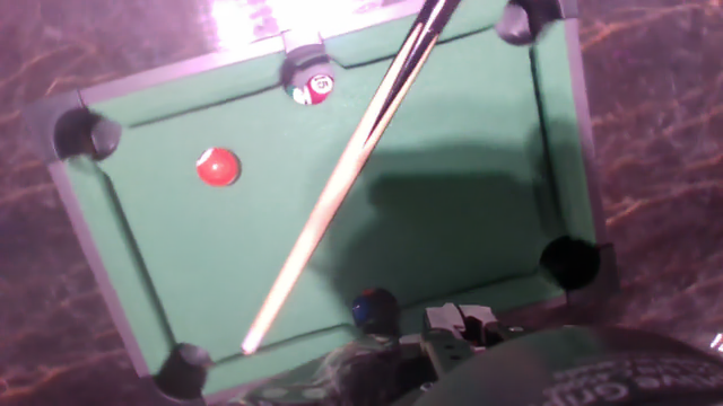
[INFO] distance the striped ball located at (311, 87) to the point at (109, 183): 15.1 centimeters.
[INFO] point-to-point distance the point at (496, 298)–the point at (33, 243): 36.5 centimeters.
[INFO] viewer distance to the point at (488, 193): 36.5 centimeters.
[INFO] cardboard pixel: Cardboard not visible.
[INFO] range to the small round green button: No small round green button in view.
